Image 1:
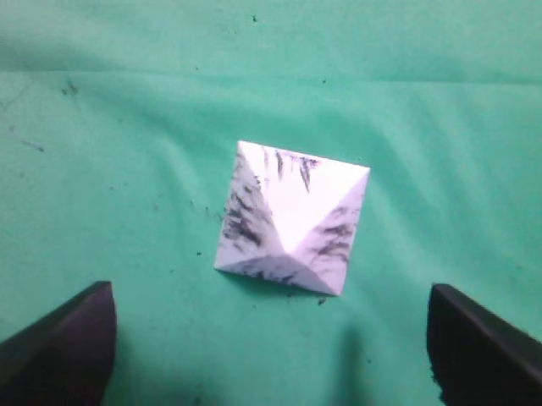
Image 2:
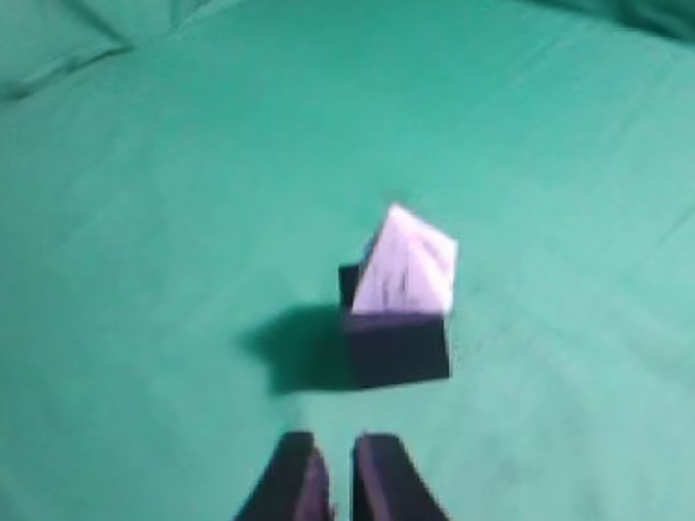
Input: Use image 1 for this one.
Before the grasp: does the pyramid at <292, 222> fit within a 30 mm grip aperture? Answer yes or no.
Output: No.
